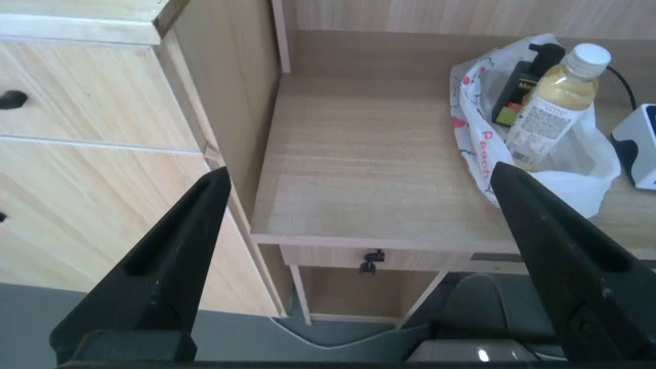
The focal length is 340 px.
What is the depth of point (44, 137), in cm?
37.7
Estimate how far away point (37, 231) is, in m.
0.616
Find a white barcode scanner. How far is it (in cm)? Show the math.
Location: (633, 133)
Edges: (633, 113), (633, 181)
Size in the image = 181 - 113 = 68 px
True size: about 9.9 cm
Distance from the camera = focal length * true size / size in the image = 340 * 9.9 / 68 = 49.5 cm
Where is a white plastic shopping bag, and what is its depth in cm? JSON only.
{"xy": [588, 155], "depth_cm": 43.9}
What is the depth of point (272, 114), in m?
0.591
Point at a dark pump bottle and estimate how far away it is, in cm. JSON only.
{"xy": [529, 71], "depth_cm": 46.8}
